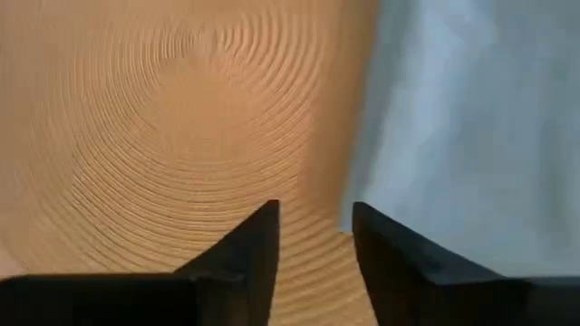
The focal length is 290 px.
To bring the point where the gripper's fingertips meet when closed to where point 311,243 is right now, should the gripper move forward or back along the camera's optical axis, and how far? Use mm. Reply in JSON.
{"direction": "forward", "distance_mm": 41}

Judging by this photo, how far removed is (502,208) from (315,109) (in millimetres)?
102

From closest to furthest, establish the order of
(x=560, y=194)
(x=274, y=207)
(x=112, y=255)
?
1. (x=274, y=207)
2. (x=560, y=194)
3. (x=112, y=255)

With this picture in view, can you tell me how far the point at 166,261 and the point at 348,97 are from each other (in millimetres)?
137

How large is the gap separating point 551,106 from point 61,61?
29.7 cm

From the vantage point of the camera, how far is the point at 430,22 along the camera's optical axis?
14.9 centimetres

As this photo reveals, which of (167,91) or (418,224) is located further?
(167,91)

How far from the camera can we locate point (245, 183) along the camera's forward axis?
16.2cm

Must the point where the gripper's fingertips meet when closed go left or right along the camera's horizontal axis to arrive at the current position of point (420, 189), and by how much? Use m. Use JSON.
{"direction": "right", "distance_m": 0.052}

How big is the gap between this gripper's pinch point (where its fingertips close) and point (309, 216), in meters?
0.044

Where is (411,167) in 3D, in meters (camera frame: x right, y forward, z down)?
(0.059, 0.143, 0.001)

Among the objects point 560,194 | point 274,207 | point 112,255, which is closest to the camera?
point 274,207

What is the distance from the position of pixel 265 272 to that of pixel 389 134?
0.327 ft

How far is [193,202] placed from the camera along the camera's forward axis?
0.554ft

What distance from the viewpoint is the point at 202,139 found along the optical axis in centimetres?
17.2

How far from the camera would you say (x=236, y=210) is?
0.161m

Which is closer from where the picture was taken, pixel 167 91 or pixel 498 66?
pixel 498 66

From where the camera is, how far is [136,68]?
19.1 cm

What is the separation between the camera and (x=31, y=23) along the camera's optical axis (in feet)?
0.713

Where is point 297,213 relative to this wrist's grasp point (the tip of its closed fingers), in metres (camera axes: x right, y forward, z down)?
(-0.007, 0.044, 0.006)

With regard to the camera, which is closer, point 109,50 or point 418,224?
point 418,224

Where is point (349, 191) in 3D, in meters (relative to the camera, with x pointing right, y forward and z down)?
(0.030, 0.150, 0.013)

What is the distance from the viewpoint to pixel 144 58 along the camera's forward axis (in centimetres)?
19.1

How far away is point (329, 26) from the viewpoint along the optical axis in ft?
0.547

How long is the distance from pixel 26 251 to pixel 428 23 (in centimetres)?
27.9

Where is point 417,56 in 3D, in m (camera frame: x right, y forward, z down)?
(0.064, 0.149, -0.055)

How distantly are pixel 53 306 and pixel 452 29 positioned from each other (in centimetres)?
17.9
